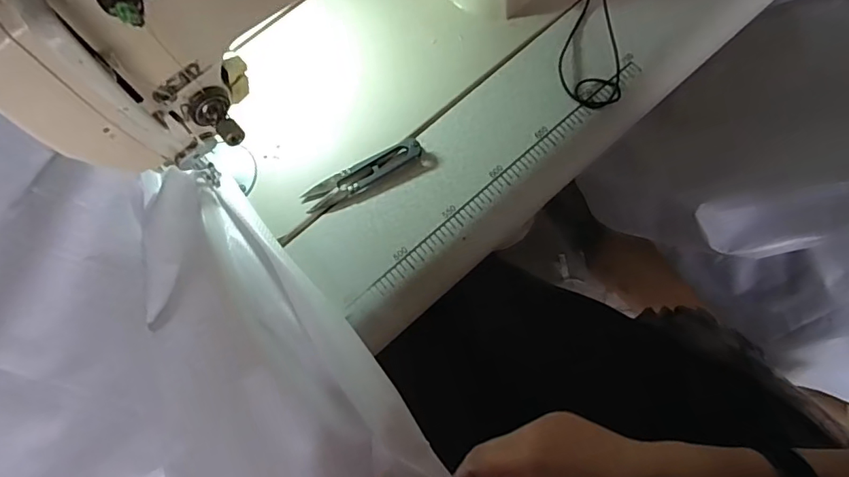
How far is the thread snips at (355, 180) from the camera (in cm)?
41.7
